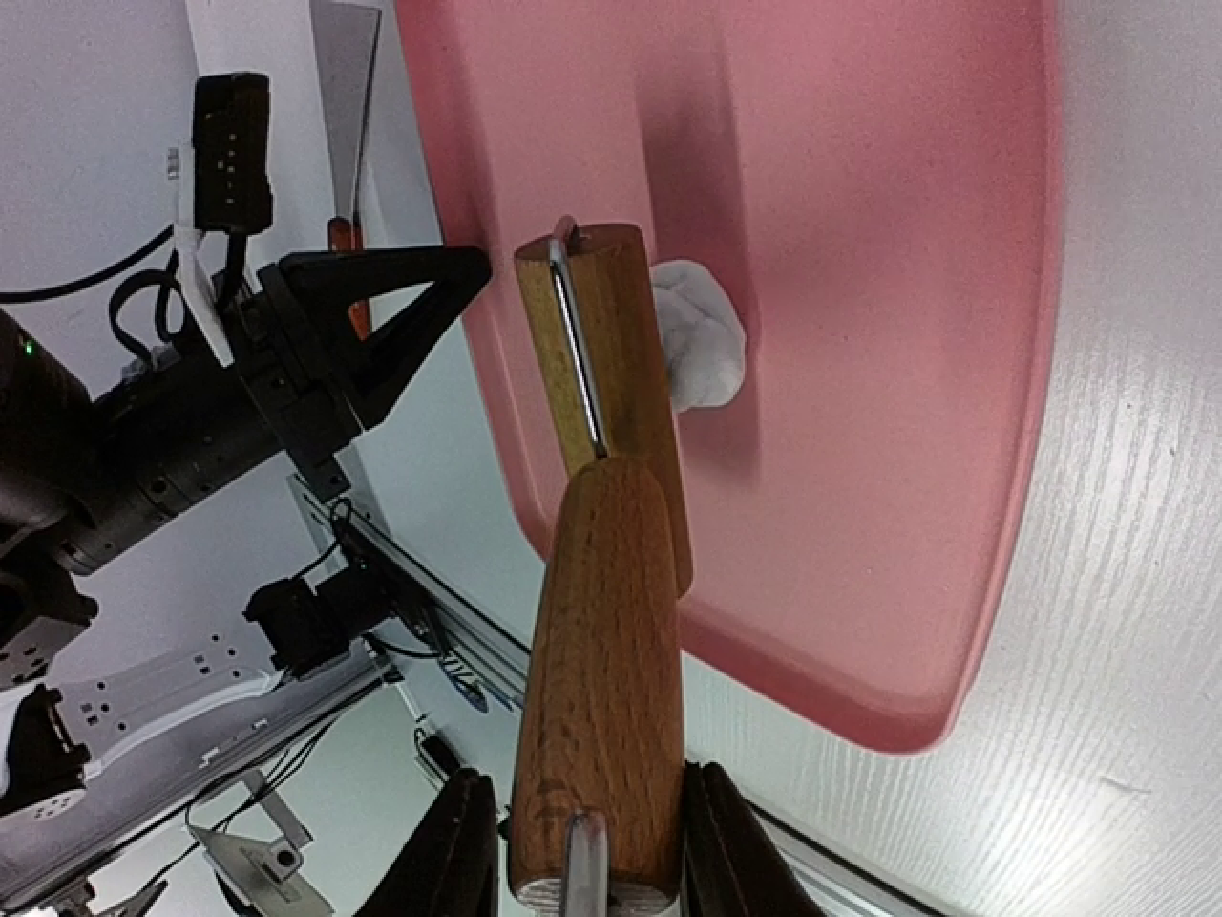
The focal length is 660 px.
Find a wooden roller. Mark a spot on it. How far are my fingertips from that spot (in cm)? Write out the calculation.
Where the fingertips would meet: at (611, 789), depth: about 9.4 cm
Wooden roller: at (600, 746), depth: about 8.5 cm
Ahead = object depth - fingertip depth = 8.5 - 9.4 = -0.9 cm
Right of the fingertips: about -0.2 cm
Down from the fingertips: about -1.2 cm
Total distance = sqrt(ahead^2 + right^2 + down^2) = sqrt((-0.9)^2 + (-0.2)^2 + (-1.2)^2) = 1.5 cm
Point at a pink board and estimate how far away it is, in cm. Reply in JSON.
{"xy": [850, 157], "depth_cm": 13.4}
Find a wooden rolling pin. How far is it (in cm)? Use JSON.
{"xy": [608, 262], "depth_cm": 14.0}
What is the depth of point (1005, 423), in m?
0.134
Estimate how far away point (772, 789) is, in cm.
29.0
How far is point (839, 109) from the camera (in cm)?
12.9
